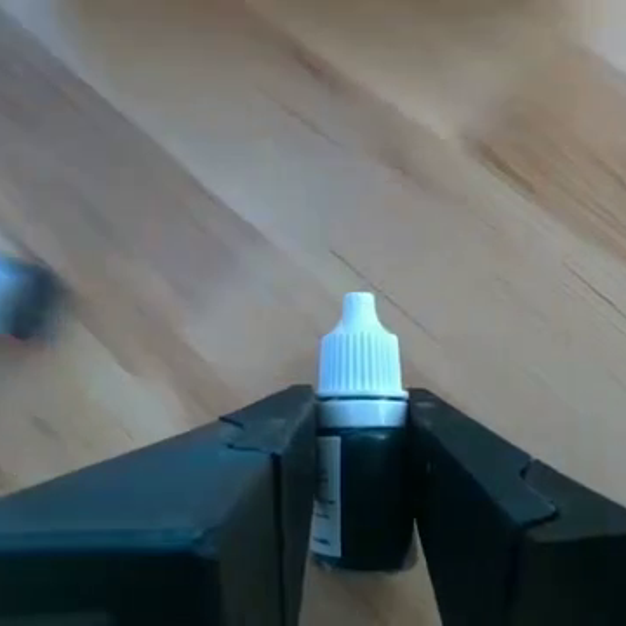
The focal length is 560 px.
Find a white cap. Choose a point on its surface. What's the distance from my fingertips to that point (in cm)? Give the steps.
Where the fingertips would meet: at (365, 410), depth ≈ 10.9 cm
White cap: at (360, 357), depth ≈ 9.9 cm
Forward = object depth - fingertip depth = 9.9 - 10.9 = -1.0 cm
Right of the fingertips ≈ -0.2 cm
Down from the fingertips ≈ -1.1 cm
Distance = √(forward² + right² + down²) = √((-1.0)² + (-0.2)² + (-1.1)²) = 1.5 cm
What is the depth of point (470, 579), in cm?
7.1
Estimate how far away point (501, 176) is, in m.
0.13
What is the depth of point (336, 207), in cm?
13.5
